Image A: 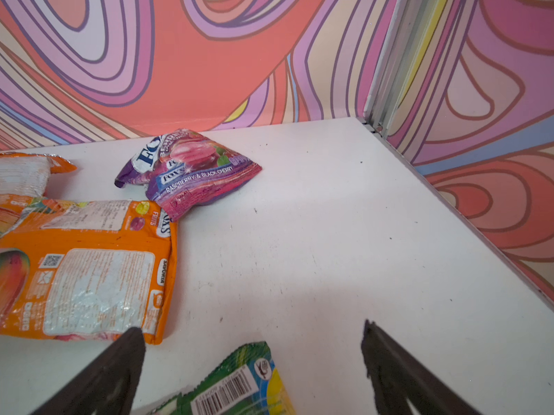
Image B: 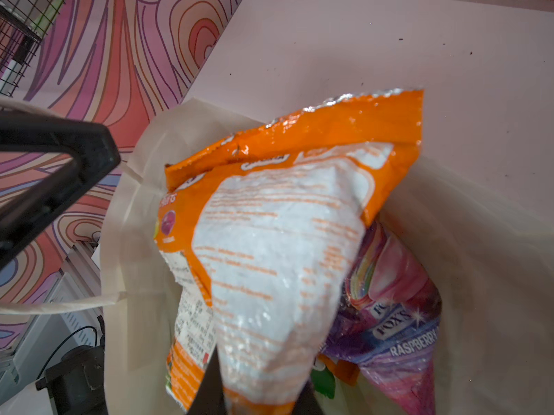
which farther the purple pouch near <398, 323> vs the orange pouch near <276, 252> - The purple pouch
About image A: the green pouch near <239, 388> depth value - 13.1 centimeters
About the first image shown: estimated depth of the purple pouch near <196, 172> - 22.9 centimeters
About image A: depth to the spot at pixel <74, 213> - 19.1 centimeters
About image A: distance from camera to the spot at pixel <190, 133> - 28.7 centimeters
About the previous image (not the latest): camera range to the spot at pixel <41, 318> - 13.4 centimeters
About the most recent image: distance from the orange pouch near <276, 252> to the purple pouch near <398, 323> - 12.6 centimeters
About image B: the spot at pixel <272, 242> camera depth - 6.4 centimeters
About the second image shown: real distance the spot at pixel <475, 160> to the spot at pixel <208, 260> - 39.1 centimeters
